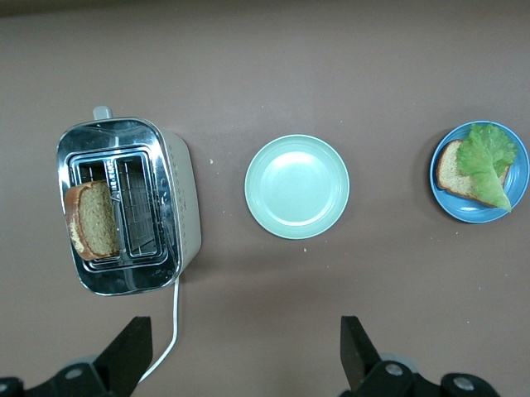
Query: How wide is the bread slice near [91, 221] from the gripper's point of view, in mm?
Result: 62 mm
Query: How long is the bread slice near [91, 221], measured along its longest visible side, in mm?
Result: 100 mm
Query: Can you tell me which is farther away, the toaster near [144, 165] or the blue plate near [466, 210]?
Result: the blue plate
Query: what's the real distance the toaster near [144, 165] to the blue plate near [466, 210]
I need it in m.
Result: 0.600 m
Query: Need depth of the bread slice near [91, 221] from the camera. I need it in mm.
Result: 419 mm
